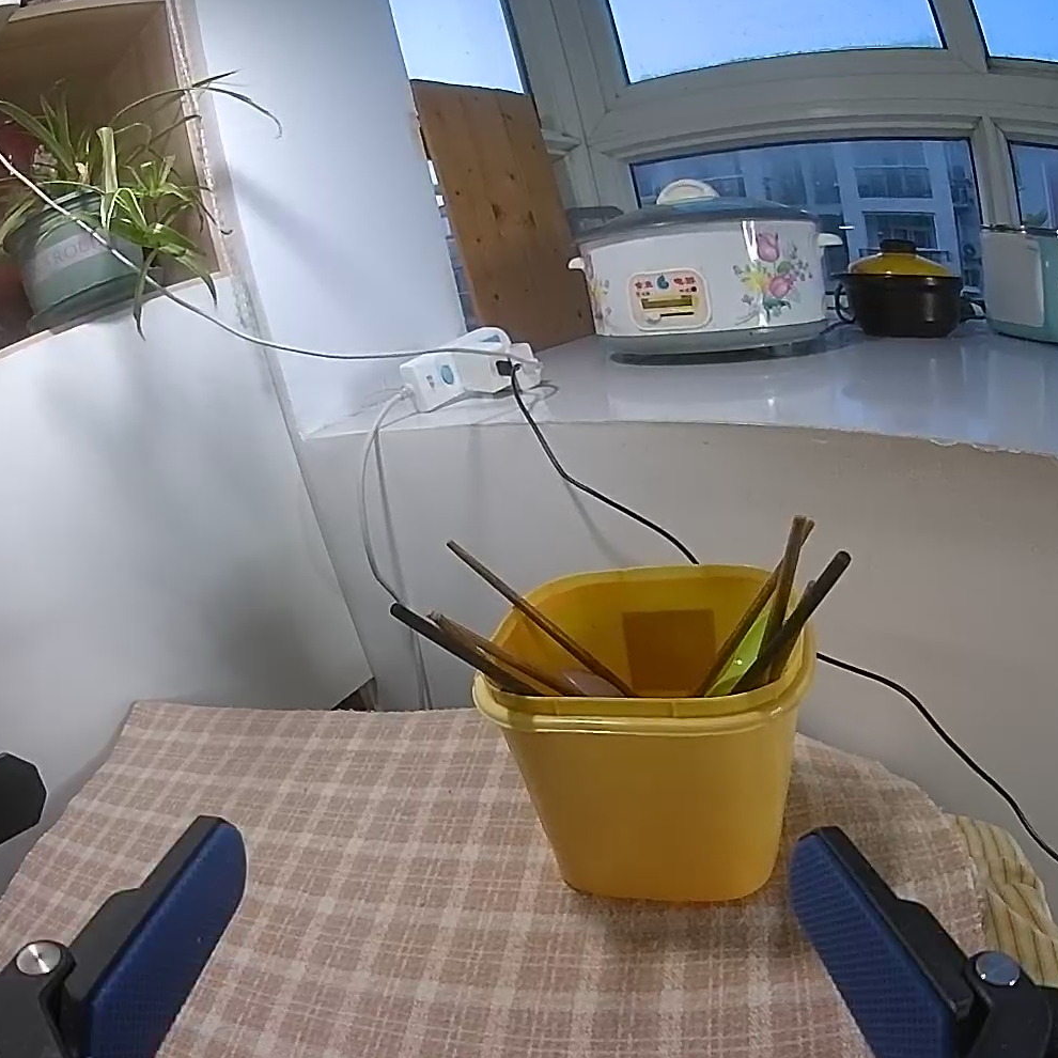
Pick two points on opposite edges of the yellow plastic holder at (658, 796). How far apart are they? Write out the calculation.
True size ≈ 16.9 cm
Edges: (643, 569), (643, 898)
Apparent size = 898 - 569 = 329 px
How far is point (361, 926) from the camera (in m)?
0.340
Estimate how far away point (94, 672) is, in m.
0.542
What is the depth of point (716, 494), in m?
0.416
